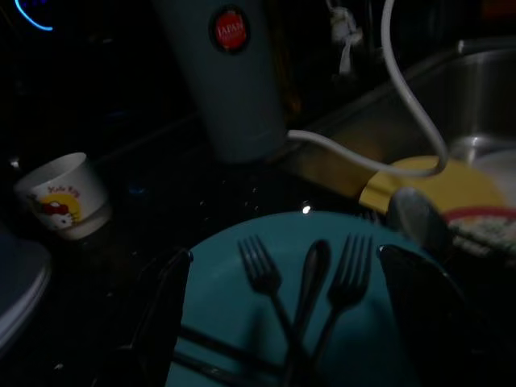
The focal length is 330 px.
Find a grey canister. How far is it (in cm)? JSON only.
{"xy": [230, 72], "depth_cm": 36.9}
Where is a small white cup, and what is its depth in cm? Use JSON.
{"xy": [65, 197], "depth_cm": 35.9}
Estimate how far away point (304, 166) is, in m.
0.51
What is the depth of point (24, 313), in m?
0.29
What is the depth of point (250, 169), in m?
0.42
